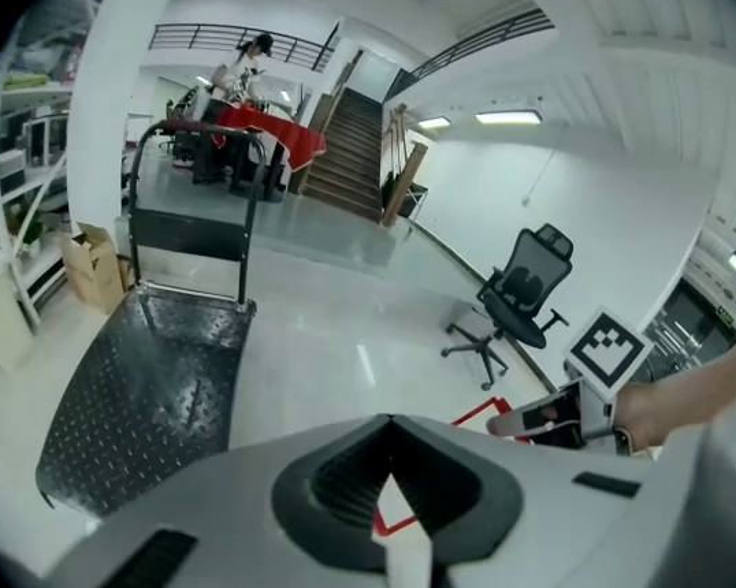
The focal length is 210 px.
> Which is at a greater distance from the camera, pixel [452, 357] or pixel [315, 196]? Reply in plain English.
Pixel [315, 196], I'd say.
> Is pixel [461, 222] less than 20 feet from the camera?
yes
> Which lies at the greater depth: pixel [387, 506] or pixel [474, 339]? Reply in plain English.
Pixel [474, 339], I'd say.
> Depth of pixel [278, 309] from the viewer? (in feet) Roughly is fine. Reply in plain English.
Depth: 4 feet.
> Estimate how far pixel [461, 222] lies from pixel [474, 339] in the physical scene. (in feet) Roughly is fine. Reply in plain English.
Estimated: 8 feet.
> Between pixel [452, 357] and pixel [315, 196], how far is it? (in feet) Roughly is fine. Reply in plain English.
Best guess: 9 feet.
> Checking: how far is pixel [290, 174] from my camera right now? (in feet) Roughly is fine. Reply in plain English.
The depth is 8 feet.
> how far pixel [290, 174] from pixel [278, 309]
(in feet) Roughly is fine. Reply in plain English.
Just about 7 feet.
